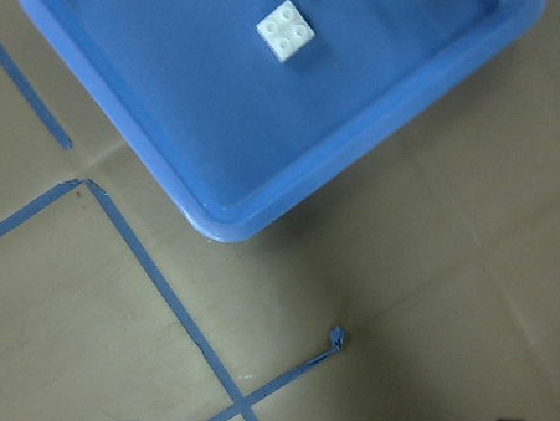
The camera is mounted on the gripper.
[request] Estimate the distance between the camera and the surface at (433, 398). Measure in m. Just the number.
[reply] 0.502
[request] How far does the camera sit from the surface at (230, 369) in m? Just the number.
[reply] 0.495
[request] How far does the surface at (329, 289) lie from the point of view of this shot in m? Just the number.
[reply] 0.492
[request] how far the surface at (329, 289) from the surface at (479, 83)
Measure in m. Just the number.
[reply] 0.213
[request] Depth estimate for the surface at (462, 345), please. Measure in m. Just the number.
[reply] 0.500
